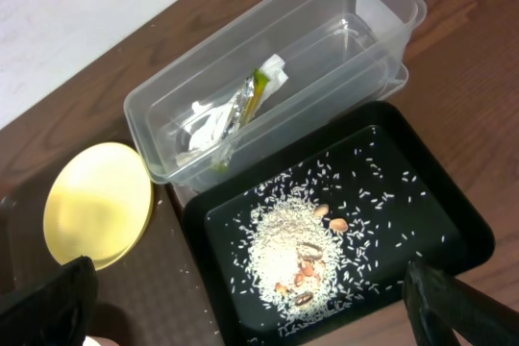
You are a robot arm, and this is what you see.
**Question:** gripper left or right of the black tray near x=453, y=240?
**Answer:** Left.

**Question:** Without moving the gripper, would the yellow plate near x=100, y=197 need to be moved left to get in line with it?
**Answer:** No.

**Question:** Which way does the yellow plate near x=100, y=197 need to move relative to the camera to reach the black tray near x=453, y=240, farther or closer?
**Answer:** Closer.

